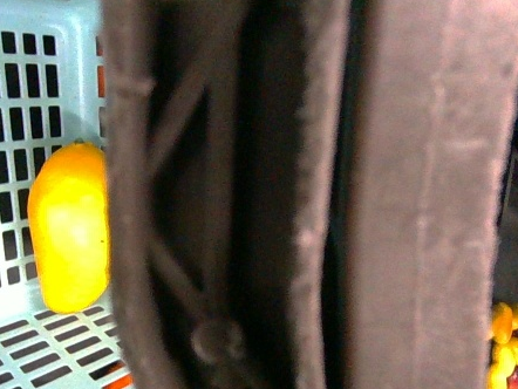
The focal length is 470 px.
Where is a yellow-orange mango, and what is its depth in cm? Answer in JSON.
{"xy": [72, 243], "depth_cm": 28.4}
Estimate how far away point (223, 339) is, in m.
0.08
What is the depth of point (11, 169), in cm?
30.0
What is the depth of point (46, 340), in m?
0.30
